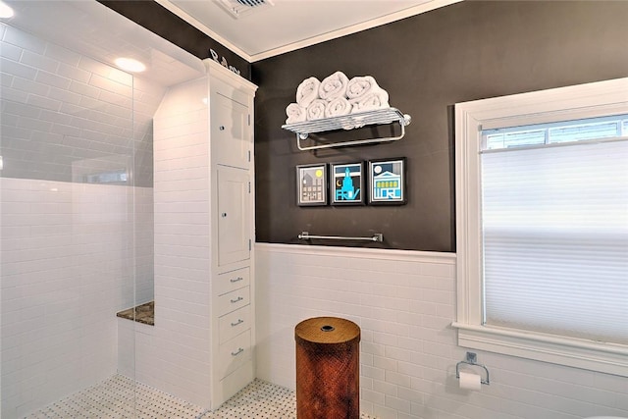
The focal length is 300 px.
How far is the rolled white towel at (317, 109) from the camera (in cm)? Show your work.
Endpoints: (316, 99), (316, 119)
Actual span ≈ 13.1 cm
Span in the image = 119 - 99 = 20 px
Distance = focal length · actual span / span in the image = 300 · 13.1 / 20 = 196.5 cm
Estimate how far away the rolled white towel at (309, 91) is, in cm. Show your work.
Endpoints: (307, 78), (307, 105)
Actual span ≈ 17.8 cm
Span in the image = 105 - 78 = 27 px
Distance = focal length · actual span / span in the image = 300 · 17.8 / 27 = 197.8 cm
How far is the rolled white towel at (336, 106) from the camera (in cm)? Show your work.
Endpoints: (325, 107), (351, 107)
Actual span ≈ 16.3 cm
Span in the image = 351 - 325 = 26 px
Distance = focal length · actual span / span in the image = 300 · 16.3 / 26 = 188.1 cm
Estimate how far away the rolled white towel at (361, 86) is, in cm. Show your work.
Endpoints: (346, 96), (382, 89)
Actual span ≈ 22.0 cm
Span in the image = √((382 - 346)² + (96 - 89)²) = 37 px
Distance = focal length · actual span / span in the image = 300 · 22.0 / 37 = 178.4 cm
